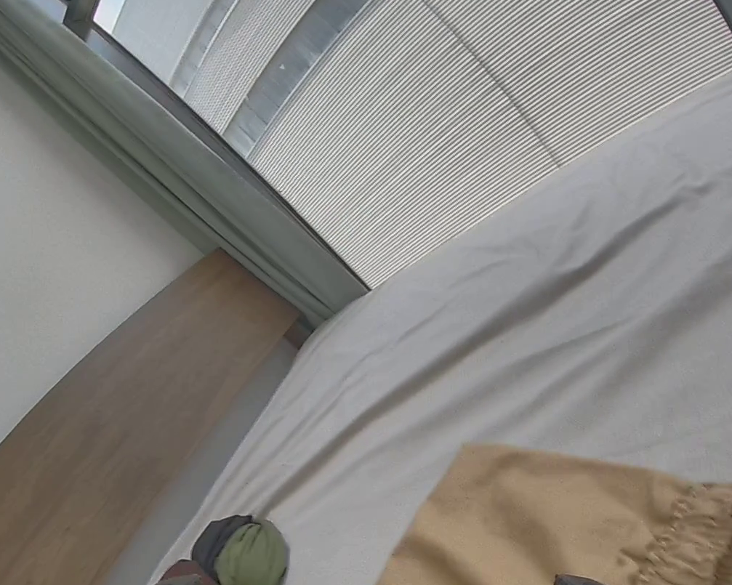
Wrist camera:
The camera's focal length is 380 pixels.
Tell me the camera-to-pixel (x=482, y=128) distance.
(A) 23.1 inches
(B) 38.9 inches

(B) 38.9 inches

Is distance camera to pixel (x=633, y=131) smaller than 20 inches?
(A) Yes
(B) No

(B) No

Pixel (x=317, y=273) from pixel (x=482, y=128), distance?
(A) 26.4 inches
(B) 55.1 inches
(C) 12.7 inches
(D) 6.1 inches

(A) 26.4 inches

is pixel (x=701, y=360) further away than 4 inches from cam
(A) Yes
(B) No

(A) Yes

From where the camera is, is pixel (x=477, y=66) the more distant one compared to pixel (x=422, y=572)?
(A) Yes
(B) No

(A) Yes

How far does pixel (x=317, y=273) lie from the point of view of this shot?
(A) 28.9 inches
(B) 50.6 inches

(B) 50.6 inches

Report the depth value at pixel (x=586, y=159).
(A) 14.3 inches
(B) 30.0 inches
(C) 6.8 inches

(B) 30.0 inches

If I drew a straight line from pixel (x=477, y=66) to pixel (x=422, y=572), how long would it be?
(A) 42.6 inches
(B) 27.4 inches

(A) 42.6 inches

